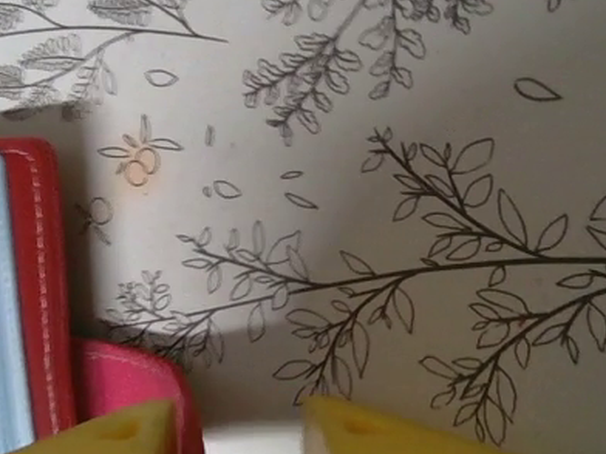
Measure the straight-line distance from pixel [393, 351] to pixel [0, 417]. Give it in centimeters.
8.2 cm
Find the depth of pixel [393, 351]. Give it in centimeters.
9.7 cm
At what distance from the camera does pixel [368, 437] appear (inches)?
3.1 in
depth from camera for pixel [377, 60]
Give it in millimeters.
89 mm
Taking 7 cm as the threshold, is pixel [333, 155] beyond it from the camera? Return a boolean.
True
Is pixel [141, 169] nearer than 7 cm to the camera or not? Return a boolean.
False
